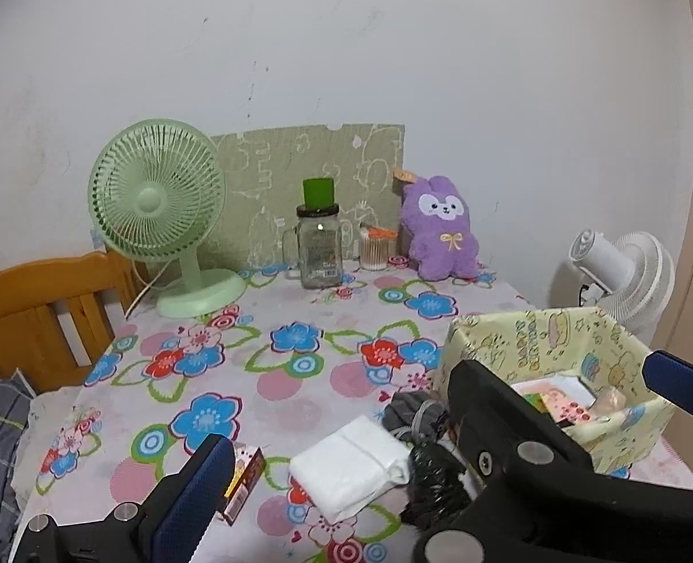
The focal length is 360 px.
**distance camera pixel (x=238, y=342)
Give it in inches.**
It's about 18.7 inches away.

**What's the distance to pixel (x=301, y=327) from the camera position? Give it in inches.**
19.7 inches.

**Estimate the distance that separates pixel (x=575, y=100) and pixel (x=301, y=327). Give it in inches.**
That's roughly 33.1 inches.

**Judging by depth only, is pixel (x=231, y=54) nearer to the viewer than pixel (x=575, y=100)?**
yes

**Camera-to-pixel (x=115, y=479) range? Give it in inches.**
About 10.0 inches.

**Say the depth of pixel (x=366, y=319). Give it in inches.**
That's 20.3 inches.

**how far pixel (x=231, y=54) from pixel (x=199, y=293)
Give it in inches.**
My estimate is 18.2 inches.

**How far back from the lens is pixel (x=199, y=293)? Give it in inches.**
Roughly 23.0 inches from the viewpoint.

